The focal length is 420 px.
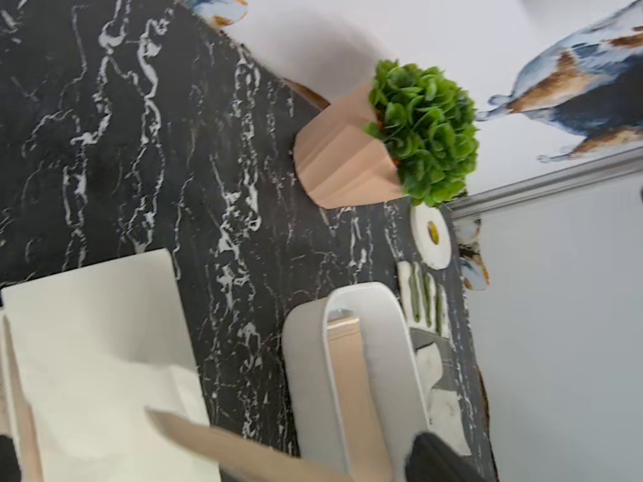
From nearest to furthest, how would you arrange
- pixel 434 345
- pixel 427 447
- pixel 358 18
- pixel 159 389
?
pixel 427 447 → pixel 159 389 → pixel 358 18 → pixel 434 345

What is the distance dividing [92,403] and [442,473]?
0.25 metres

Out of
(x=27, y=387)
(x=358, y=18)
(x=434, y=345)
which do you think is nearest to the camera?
(x=27, y=387)

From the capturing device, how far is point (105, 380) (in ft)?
0.90

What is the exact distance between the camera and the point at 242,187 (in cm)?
44.7

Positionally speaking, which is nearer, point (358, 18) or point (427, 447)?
point (427, 447)

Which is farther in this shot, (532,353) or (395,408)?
(532,353)

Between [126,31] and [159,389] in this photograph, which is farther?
[126,31]

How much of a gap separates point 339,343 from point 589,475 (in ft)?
1.70

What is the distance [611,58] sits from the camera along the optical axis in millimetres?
639

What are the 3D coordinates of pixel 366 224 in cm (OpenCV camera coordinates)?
(5.6, -2.4, 65.2)

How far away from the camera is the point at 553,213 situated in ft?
2.99

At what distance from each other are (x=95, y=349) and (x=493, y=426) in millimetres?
786

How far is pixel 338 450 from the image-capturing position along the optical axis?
39.0 centimetres

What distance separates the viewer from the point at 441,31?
55.4 centimetres

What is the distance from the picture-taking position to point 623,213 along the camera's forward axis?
2.789 feet

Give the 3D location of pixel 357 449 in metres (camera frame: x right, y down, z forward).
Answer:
(0.031, 0.208, 0.485)

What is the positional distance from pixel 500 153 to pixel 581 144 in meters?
0.12

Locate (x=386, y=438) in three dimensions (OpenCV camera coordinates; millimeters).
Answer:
(65, 211, 527)

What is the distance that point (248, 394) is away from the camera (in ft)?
1.29

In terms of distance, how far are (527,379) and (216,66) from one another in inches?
29.11

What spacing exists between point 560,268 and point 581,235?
62 mm

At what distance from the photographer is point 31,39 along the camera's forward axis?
0.28 meters
